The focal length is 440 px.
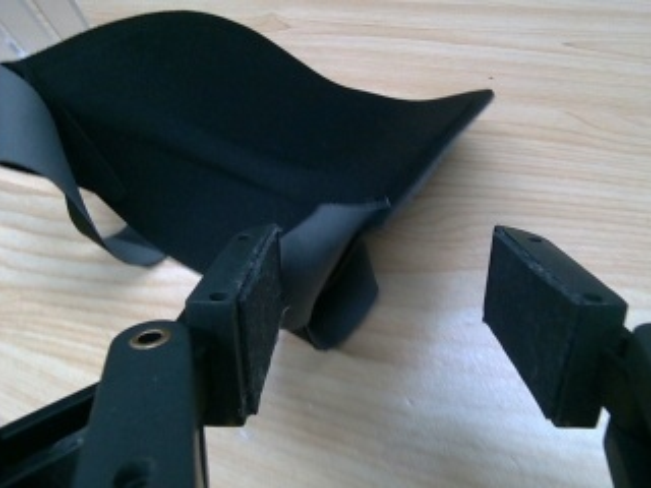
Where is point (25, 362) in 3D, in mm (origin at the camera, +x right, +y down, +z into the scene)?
(-114, 45, 171)

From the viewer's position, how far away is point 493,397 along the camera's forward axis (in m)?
0.137

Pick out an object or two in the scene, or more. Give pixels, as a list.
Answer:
- mask (224, 153)

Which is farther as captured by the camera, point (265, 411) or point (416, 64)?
point (416, 64)

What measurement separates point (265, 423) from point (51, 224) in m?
0.148

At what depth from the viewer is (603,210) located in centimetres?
17.1

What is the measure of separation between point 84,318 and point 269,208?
3.41 inches

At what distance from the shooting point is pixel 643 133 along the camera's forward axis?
0.627 ft

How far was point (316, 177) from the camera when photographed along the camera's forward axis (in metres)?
0.198

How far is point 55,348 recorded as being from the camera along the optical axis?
0.173 metres

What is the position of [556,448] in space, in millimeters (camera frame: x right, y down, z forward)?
(68, 60, 125)

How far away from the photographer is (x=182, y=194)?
0.201 metres

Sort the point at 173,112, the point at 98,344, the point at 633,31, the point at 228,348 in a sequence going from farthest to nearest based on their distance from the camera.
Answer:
1. the point at 633,31
2. the point at 173,112
3. the point at 98,344
4. the point at 228,348

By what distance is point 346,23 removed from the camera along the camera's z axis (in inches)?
11.24

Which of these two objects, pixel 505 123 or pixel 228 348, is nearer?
pixel 228 348

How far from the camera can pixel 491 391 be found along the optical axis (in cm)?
13.8

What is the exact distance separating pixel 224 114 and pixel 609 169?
0.570 ft

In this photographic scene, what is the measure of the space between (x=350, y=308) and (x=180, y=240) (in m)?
0.083
